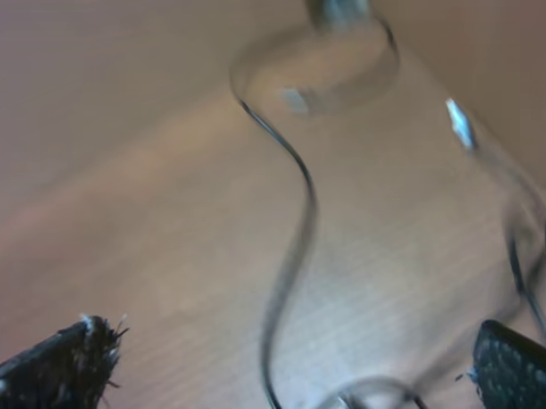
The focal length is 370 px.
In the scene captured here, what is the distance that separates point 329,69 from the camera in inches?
16.16

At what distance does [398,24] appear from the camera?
39.1 centimetres

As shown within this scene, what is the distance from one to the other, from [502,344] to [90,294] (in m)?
0.41

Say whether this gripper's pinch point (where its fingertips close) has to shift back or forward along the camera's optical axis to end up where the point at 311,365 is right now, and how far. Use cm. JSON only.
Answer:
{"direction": "forward", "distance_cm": 19.6}

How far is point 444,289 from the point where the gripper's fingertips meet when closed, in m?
0.22

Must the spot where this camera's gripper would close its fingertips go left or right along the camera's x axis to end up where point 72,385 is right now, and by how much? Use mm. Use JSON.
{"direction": "left", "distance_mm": 49}

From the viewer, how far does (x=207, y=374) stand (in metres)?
0.32

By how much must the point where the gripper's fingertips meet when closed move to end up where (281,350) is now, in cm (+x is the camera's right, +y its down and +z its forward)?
(0.1, 8.6, 20.9)

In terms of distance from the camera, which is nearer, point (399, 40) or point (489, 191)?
point (489, 191)

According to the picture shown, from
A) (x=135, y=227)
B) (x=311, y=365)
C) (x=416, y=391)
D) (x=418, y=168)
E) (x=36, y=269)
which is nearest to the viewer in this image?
(x=416, y=391)

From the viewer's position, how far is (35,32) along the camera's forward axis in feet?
1.20

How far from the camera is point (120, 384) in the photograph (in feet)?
1.13

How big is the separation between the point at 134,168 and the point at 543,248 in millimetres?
423

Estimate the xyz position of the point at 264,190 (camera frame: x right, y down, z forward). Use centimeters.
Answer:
(-0.8, -1.4, 37.5)

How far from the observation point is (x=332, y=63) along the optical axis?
413mm

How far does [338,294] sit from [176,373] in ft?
0.52

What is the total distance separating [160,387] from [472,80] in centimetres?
38.0

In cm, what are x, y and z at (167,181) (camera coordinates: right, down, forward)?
(-11.8, -2.7, 42.7)

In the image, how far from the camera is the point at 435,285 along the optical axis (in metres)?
0.28

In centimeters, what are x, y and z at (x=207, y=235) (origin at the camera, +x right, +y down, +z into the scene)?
(-6.5, 3.1, 37.7)

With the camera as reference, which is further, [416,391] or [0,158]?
[0,158]

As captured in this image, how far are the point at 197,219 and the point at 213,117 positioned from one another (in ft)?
0.43

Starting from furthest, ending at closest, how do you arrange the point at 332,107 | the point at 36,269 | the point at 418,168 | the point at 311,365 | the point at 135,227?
1. the point at 36,269
2. the point at 135,227
3. the point at 332,107
4. the point at 418,168
5. the point at 311,365

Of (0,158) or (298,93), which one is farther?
(0,158)

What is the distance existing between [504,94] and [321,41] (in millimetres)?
231

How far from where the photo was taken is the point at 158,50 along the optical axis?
0.42m

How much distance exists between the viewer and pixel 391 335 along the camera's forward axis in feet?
0.91
